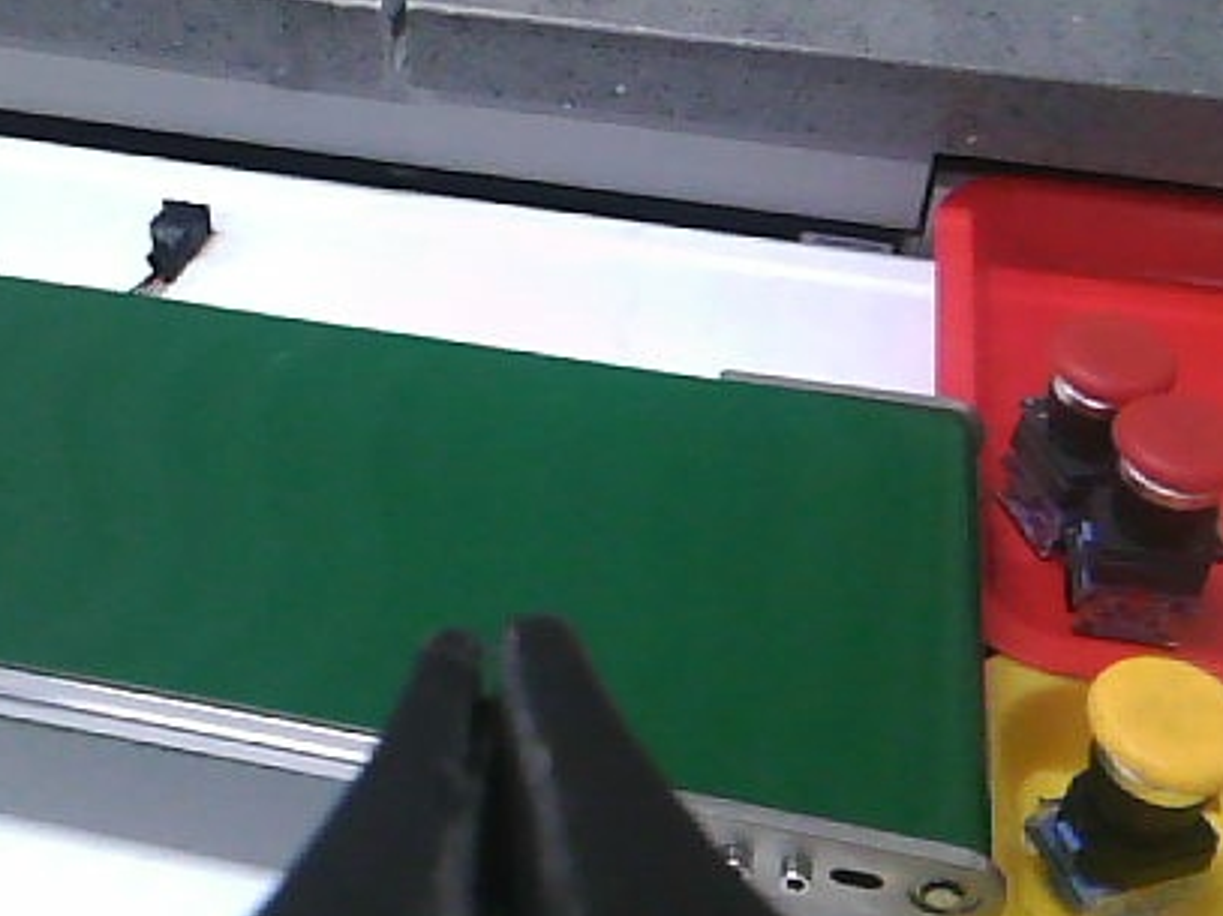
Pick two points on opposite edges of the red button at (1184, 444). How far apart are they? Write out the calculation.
Physical size ≈ 3.4 cm
Edges: (1160, 396), (1212, 500)
Apparent size = √((1212 − 1160)² + (500 − 396)²) = 116 px
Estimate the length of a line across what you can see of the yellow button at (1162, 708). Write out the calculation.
Physical size ≈ 3.5 cm
Edges: (1138, 659), (1206, 796)
Apparent size = √((1206 − 1138)² + (796 − 659)²) = 153 px
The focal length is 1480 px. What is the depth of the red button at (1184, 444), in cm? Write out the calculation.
Distance from the camera = focal length × physical size ÷ apparent size = 1480 × 3.4 ÷ 116 = 43.4 cm
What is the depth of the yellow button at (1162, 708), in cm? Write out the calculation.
Distance from the camera = focal length × physical size ÷ apparent size = 1480 × 3.5 ÷ 153 = 33.9 cm
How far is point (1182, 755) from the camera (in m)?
0.344
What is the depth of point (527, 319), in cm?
59.2
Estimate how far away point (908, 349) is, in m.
0.574
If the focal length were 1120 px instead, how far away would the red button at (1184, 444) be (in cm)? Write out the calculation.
Distance from the camera = focal length × physical size ÷ apparent size = 1120 × 3.4 ÷ 116 = 32.8 cm
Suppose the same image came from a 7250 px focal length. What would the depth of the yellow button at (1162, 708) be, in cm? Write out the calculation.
Distance from the camera = focal length × physical size ÷ apparent size = 7250 × 3.5 ÷ 153 = 165.8 cm
